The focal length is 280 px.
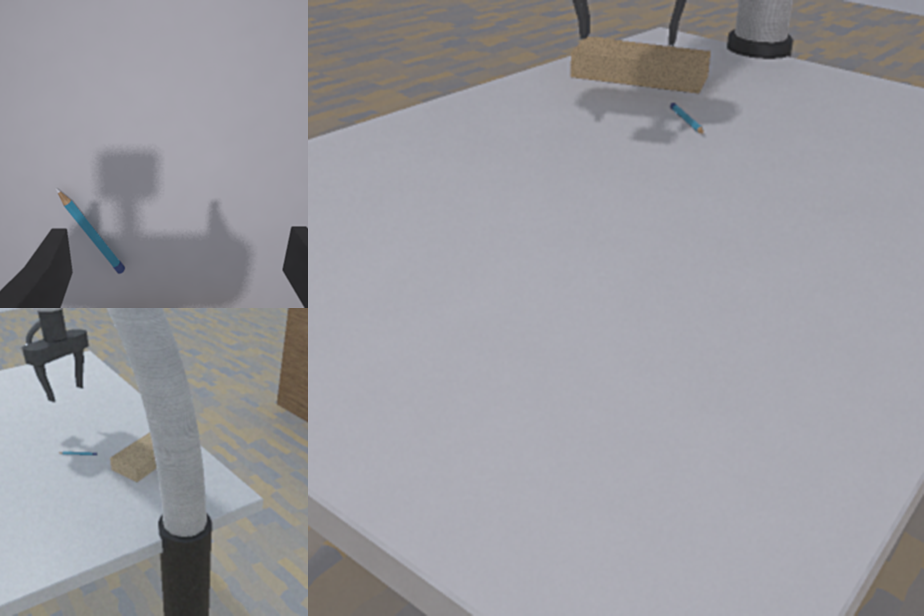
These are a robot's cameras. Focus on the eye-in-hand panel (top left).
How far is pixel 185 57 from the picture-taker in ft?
0.562

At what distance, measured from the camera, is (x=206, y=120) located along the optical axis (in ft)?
0.613

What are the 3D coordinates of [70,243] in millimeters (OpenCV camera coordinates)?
(-67, 72, 230)

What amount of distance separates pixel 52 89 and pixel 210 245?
0.545 ft

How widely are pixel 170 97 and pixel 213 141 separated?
0.138 feet

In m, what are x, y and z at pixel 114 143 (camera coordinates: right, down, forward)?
(-0.027, -0.007, 0.194)

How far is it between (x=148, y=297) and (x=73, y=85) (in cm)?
19.2

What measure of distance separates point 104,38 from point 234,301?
9.46 inches

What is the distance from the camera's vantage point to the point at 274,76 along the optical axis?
175mm

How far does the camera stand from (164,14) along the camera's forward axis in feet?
0.531

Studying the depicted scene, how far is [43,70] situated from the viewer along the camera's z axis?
0.175m

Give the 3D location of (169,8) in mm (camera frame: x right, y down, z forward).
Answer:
(9, -82, 161)

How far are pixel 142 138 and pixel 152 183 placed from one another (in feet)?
0.116

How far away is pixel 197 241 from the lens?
0.746 feet

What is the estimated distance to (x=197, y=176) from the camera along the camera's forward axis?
204mm

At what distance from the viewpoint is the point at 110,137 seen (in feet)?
0.632

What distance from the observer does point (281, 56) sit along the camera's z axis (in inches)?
6.69
